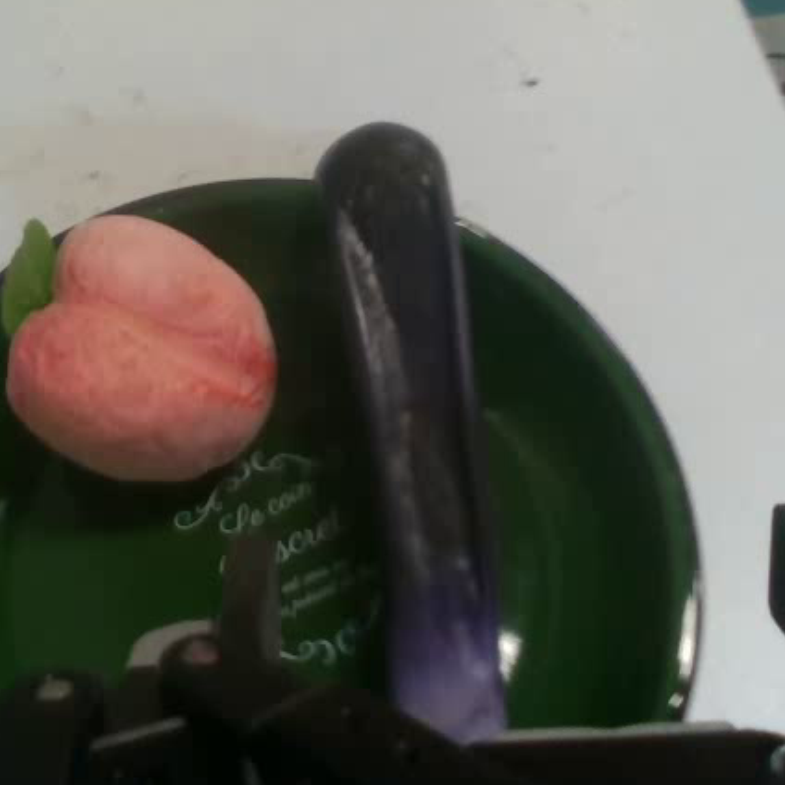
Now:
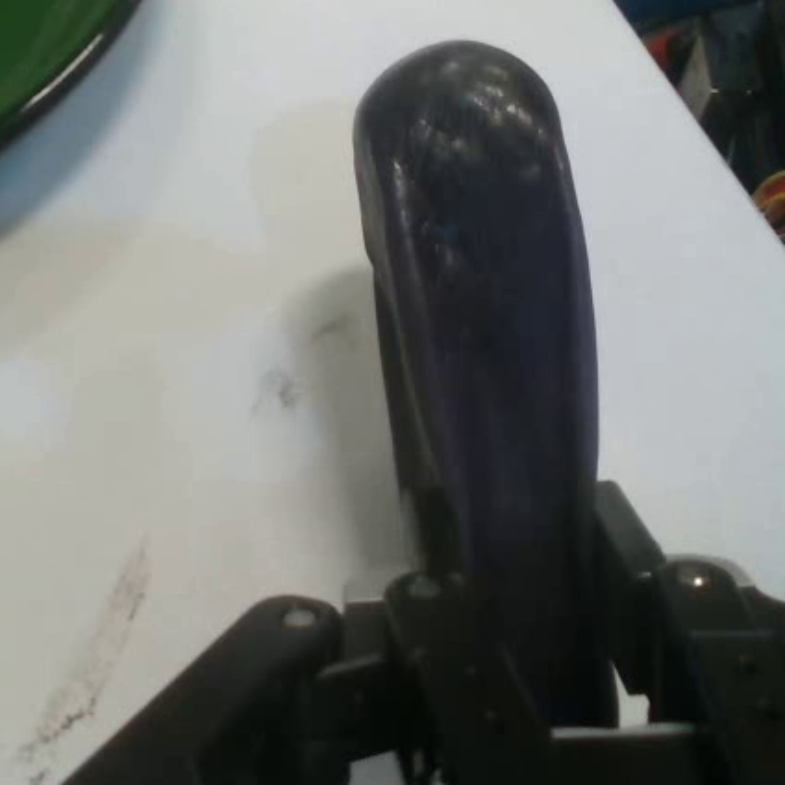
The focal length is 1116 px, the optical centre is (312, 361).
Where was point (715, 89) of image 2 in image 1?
out of view
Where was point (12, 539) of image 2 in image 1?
out of view
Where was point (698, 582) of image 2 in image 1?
out of view
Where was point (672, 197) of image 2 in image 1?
out of view
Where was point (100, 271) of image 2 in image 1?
out of view
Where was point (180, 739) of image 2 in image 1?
on the gripper
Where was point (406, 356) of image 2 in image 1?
out of view
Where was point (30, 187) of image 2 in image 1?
out of view
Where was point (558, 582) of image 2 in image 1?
out of view
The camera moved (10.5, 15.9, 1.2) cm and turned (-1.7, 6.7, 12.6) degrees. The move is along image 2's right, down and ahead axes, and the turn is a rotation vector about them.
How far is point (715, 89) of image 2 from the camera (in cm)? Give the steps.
Match in image 1: out of view, so can't triangulate
Depth ≈ 60.3 cm
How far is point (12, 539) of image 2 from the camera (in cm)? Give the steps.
Match in image 1: out of view, so can't triangulate
Depth ≈ 23.6 cm
